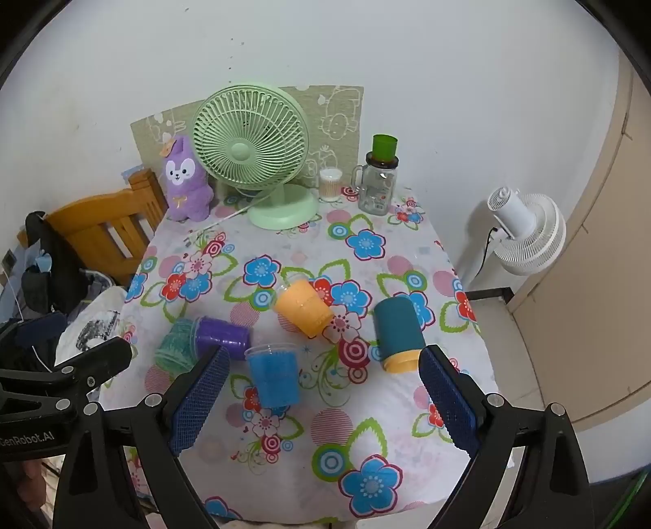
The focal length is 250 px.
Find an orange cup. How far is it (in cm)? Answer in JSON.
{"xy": [297, 302], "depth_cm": 35.9}
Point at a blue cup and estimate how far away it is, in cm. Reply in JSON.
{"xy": [272, 364], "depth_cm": 30.4}
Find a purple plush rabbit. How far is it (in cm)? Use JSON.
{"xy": [188, 193], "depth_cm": 51.8}
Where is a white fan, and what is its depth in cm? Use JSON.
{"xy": [529, 239], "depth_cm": 54.8}
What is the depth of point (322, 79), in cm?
43.4
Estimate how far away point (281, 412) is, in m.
0.314
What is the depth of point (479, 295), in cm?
126.6
